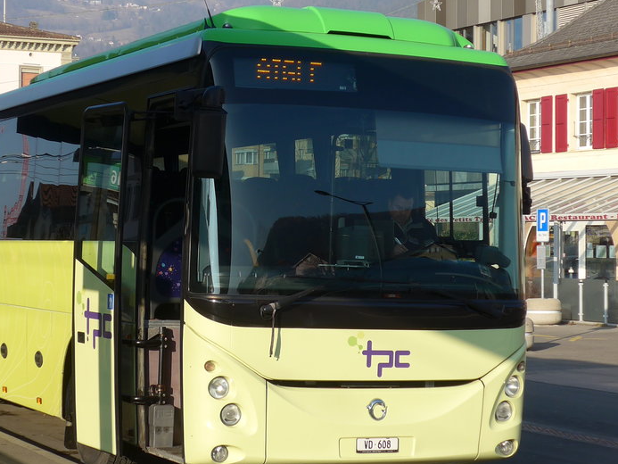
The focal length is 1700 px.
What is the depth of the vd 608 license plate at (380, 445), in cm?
1113.0
